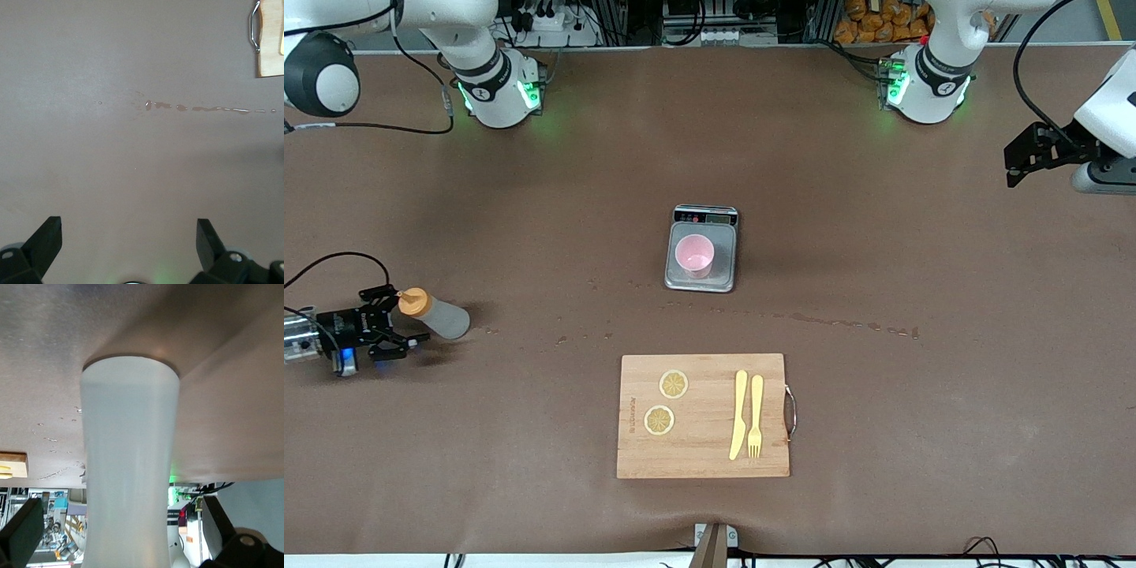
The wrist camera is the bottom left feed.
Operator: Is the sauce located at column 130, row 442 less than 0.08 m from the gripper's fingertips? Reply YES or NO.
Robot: YES
